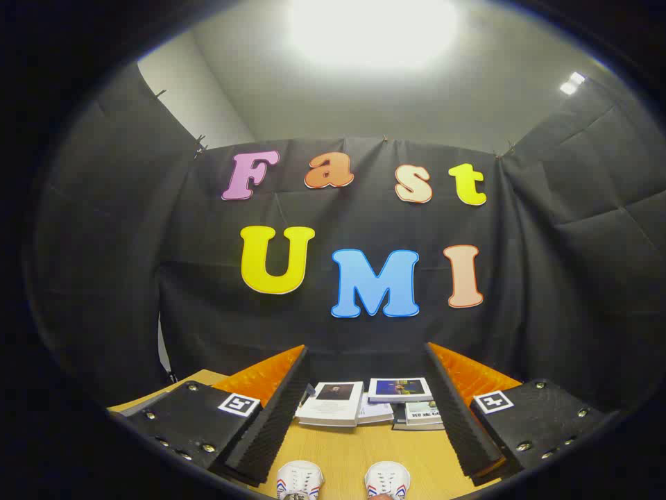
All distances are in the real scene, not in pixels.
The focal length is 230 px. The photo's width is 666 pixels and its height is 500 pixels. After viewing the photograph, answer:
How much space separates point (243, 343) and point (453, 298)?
91.7 centimetres

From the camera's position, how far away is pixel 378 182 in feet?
3.322

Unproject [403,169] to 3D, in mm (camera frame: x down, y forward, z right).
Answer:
(-456, 1016, 332)

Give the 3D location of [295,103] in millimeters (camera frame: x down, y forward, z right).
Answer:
(-1869, 2032, -491)

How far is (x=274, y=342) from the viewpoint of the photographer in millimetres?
850

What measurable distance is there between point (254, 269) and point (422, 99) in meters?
2.320

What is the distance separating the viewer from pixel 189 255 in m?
0.980

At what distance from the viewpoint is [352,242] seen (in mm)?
940

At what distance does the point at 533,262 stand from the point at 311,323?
0.952 metres

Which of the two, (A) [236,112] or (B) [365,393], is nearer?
(B) [365,393]

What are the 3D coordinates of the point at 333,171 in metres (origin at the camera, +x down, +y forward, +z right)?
(-0.440, 1.053, -0.008)

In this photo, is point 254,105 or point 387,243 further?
point 254,105

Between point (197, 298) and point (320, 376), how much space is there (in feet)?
2.256

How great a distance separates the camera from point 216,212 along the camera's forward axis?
40.98 inches

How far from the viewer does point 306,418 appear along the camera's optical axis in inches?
17.08

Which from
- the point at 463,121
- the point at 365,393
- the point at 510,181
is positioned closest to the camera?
the point at 365,393

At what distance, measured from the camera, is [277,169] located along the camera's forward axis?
1090mm

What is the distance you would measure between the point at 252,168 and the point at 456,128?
219.5 cm

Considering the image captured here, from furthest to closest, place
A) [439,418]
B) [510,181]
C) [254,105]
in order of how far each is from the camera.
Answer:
[254,105], [510,181], [439,418]

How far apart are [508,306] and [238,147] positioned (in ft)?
5.551

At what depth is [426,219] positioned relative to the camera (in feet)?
3.062

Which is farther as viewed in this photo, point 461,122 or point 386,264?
point 461,122

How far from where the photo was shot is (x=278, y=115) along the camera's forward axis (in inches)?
87.00
